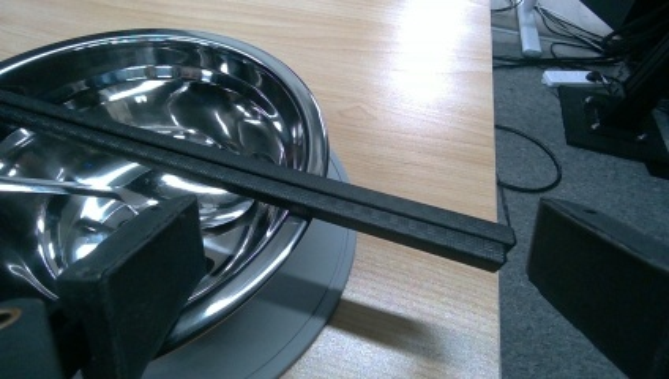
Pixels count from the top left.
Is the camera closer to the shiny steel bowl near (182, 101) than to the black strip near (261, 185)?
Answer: no
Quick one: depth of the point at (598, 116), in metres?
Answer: 1.130 m
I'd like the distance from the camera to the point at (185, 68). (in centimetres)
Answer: 15.0 cm
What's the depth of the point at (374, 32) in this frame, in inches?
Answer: 9.8 in
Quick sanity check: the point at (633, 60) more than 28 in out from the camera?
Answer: yes
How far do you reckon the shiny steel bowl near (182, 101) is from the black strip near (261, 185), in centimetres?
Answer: 8.6 cm
